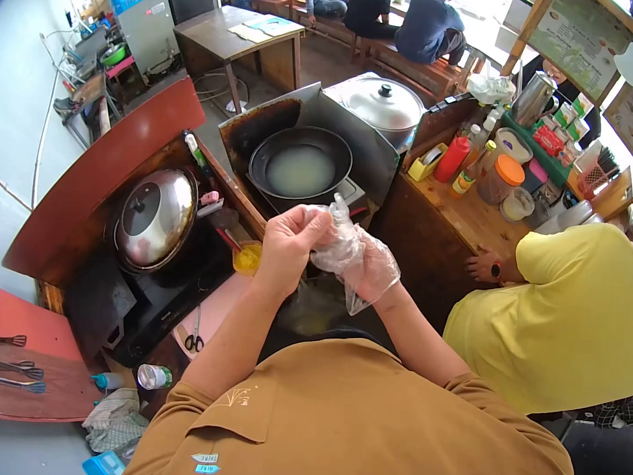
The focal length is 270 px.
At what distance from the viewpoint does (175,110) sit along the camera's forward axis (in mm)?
676

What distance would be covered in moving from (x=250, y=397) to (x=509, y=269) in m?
0.785

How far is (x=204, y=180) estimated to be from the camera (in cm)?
80.8

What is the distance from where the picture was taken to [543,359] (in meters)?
0.355

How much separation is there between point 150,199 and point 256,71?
235.5 cm

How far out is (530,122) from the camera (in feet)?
2.574

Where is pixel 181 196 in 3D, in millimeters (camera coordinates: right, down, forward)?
(-374, -114, 671)

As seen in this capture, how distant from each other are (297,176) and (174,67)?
3.016 meters

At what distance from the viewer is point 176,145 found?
0.756 meters

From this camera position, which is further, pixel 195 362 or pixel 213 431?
pixel 195 362

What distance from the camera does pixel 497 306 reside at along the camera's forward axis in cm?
51.9

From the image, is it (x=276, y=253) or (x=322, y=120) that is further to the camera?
(x=322, y=120)

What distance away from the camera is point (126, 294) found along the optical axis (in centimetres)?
65.2

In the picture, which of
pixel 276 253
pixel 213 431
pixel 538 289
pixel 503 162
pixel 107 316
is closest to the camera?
pixel 213 431

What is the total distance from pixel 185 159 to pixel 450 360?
88.0 centimetres

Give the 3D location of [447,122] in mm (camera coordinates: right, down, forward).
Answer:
(467, -423, 828)

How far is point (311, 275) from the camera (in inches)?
46.36

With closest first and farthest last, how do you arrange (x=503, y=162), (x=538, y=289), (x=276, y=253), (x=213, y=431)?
(x=213, y=431) < (x=276, y=253) < (x=538, y=289) < (x=503, y=162)

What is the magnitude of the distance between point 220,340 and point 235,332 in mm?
26

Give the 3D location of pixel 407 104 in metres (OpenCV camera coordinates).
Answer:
(0.355, -0.531, 0.929)

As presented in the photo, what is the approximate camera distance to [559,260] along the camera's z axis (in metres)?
0.323

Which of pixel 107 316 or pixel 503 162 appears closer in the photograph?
pixel 107 316

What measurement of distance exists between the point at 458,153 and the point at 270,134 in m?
0.644
